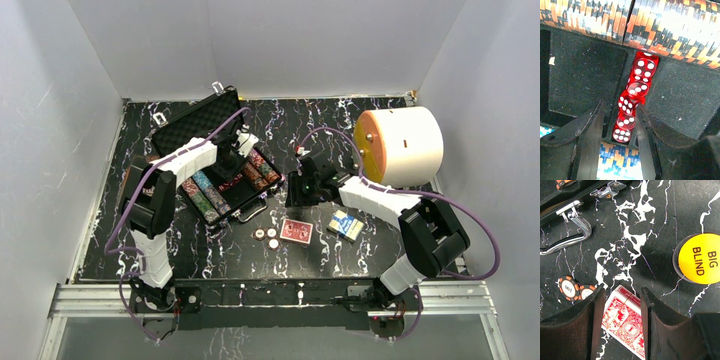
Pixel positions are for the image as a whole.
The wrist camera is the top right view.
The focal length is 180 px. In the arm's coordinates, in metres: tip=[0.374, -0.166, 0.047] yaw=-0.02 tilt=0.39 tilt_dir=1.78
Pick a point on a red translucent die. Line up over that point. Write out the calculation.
Red translucent die: pixel (623, 133)
Where the gripper would land: (619, 101)
Error right in the picture ≈ 0.004 m
Error up in the picture ≈ -0.035 m
Picture right, in the arm's axes = (cos(yaw), sin(yaw)) = (cos(-0.02), sin(-0.02)) = (1.000, -0.020)
Picture up, in the arm's axes = (-sin(yaw), cos(yaw)) = (0.020, 1.000)
Move = error right × picture right + error up × picture up = 0.004 × (1.000, -0.020) + (-0.035) × (0.020, 1.000) = (0.003, -0.035) m
Target = tip + move = (0.374, -0.166) + (0.003, -0.035) = (0.377, -0.201) m
Length of the move = √(0.003² + (-0.035)²) = 0.035 m
Lined up before the move (within 0.02 m)? 0.035 ≥ 0.02, so no
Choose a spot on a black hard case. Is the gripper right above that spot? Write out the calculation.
Black hard case: pixel (582, 65)
Where the gripper would land: (619, 101)
Error right in the picture ≈ -0.035 m
Error up in the picture ≈ 0.024 m
Picture right, in the arm's axes = (cos(yaw), sin(yaw)) = (cos(-0.02), sin(-0.02)) = (1.000, -0.020)
Picture up, in the arm's axes = (-sin(yaw), cos(yaw)) = (0.020, 1.000)
Move = error right × picture right + error up × picture up = -0.035 × (1.000, -0.020) + 0.024 × (0.020, 1.000) = (-0.035, 0.025) m
Target = tip + move = (0.374, -0.166) + (-0.035, 0.025) = (0.339, -0.141) m
Length of the move = √((-0.035)² + 0.025²) = 0.043 m
Lined up (within 0.02 m)? 0.043 ≥ 0.02, so no
